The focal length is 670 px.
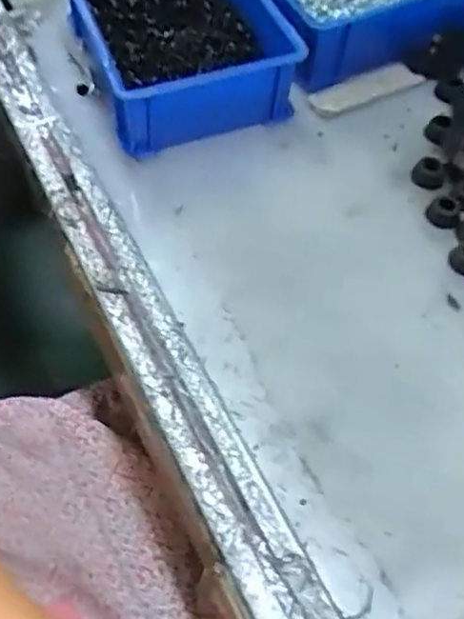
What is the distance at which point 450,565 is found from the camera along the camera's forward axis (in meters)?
0.370

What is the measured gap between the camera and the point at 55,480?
1.547 feet

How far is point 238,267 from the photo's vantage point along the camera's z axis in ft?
1.534

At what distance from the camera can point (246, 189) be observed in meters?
0.509

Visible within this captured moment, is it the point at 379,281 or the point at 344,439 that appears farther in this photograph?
the point at 379,281

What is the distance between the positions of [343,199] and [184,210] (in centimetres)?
11.8

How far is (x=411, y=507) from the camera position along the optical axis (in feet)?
1.256

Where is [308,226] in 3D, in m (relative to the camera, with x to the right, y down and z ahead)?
(0.055, -0.061, 0.490)

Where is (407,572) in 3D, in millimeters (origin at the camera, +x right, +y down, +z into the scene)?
(93, 139, 365)

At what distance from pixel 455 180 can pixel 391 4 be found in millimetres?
162

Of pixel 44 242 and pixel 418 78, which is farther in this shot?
pixel 44 242

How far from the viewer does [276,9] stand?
49.7 centimetres

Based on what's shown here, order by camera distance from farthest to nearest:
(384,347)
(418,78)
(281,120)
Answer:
(418,78)
(281,120)
(384,347)

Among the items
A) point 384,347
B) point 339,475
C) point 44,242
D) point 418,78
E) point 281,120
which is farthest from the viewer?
point 44,242

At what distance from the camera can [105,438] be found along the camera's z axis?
1.688 ft

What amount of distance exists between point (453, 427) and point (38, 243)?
1050 millimetres

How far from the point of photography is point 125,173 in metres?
0.500

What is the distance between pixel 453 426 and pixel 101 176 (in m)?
0.297

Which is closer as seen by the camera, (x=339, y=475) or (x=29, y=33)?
(x=339, y=475)

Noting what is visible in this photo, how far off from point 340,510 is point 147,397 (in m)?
0.129

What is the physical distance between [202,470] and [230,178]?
229mm

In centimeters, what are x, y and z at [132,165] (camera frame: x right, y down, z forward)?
(-7.5, -10.9, 50.4)

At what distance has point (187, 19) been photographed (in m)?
0.544
